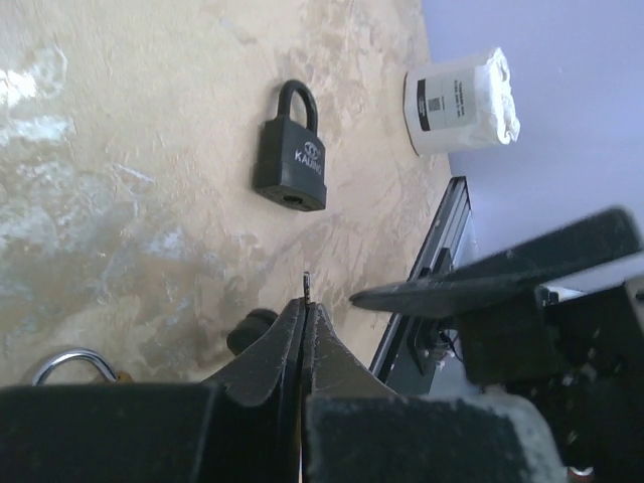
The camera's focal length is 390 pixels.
Pixel column 347, row 201 and pixel column 61, row 344: which one is nearer to the camera?

Pixel column 61, row 344

Along the viewing direction, how far away is pixel column 354, row 252?

37.6 centimetres

Which is nearer in depth, pixel column 138, row 154 or pixel column 616, row 251?

Pixel column 616, row 251

closest to cam between pixel column 461, row 310 and pixel column 463, row 188?

Pixel column 461, row 310

How far do you reckon pixel column 354, row 252 is from pixel column 461, row 310?

17.8 centimetres

